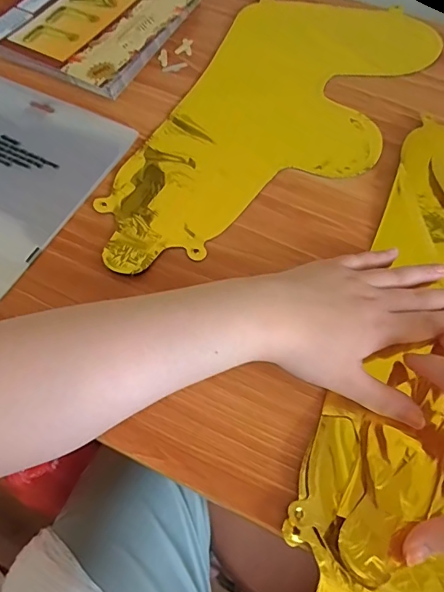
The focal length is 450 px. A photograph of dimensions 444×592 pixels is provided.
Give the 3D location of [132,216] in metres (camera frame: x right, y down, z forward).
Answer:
(-0.074, -0.065, 0.370)

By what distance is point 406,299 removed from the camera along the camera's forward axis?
1.075 feet

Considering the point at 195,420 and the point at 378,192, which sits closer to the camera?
the point at 195,420

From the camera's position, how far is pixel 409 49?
47.0 cm

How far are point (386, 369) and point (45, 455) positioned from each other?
0.237 meters

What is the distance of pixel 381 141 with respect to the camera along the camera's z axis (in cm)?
41.4

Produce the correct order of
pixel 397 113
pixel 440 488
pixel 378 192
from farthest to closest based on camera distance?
pixel 397 113 > pixel 378 192 > pixel 440 488

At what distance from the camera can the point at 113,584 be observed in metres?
0.436

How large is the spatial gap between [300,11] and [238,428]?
44.4cm

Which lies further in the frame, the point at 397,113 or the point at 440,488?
the point at 397,113

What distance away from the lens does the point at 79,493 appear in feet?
1.654

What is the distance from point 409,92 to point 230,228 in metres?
0.244

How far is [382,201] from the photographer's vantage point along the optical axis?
0.387 metres

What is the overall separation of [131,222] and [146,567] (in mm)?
339

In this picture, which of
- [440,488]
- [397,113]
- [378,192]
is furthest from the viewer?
[397,113]

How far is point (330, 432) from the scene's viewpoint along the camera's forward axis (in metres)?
0.297

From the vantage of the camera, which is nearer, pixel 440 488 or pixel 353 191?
pixel 440 488

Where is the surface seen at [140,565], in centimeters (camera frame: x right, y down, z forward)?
(-8.1, 26.8, 44.6)

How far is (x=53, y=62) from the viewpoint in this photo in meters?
0.439

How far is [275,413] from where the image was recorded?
30.6 centimetres

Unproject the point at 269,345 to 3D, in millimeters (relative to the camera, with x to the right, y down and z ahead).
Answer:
(30, 31, 280)

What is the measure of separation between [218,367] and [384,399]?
0.112 m

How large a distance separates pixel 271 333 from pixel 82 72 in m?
0.325
